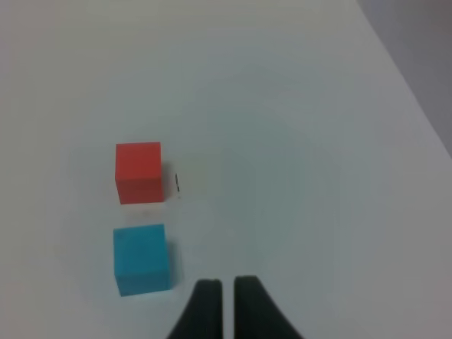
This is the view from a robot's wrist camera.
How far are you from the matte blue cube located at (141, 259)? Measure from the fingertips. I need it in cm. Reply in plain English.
The gap between the jaw tips and the matte blue cube located at (141, 259) is about 23.3 centimeters.
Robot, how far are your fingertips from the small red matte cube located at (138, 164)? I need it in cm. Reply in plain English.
Distance from the claw tips to the small red matte cube located at (138, 164) is estimated at 28.8 centimeters.
